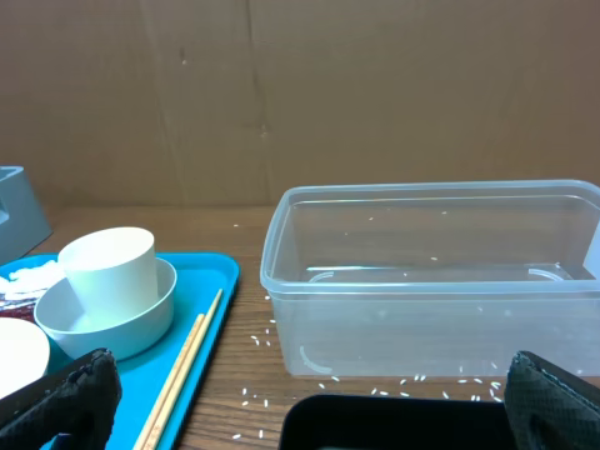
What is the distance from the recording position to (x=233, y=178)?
2.097ft

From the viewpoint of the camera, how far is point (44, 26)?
1.893 ft

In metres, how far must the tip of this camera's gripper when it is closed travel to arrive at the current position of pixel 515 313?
0.237

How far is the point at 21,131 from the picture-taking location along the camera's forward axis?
2.174ft

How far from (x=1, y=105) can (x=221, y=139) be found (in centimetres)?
36.0

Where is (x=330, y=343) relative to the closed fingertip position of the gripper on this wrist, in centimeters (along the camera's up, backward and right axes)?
(-5.6, -21.4, 2.1)

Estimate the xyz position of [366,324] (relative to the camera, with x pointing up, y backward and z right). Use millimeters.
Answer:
(-73, -295, 49)

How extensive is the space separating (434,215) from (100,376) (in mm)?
392

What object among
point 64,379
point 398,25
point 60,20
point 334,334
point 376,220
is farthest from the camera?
point 60,20

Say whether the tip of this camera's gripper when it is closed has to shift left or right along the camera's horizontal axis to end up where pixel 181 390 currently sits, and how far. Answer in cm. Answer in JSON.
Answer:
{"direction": "left", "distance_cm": 9.5}

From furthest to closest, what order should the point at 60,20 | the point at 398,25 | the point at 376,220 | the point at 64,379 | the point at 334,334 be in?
1. the point at 60,20
2. the point at 398,25
3. the point at 376,220
4. the point at 334,334
5. the point at 64,379

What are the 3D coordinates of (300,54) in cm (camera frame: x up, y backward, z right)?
(22.8, -53.9, 0.1)

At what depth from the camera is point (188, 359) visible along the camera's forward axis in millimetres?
346

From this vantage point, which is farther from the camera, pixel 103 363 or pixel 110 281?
pixel 110 281

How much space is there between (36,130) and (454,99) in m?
0.641

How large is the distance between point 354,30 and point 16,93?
0.523 meters

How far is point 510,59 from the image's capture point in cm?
50.2

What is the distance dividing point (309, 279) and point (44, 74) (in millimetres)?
511

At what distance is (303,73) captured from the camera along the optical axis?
55.0cm

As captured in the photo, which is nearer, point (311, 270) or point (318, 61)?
point (311, 270)

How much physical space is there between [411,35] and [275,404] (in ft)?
1.493

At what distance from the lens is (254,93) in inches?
22.56

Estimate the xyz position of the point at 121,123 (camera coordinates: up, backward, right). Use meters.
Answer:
(0.156, -0.626, -0.272)

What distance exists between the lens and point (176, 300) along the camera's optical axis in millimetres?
431

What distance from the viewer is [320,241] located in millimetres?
454

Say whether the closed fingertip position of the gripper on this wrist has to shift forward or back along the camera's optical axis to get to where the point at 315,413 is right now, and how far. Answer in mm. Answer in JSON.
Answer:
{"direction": "forward", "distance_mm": 158}

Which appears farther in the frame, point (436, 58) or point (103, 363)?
point (436, 58)
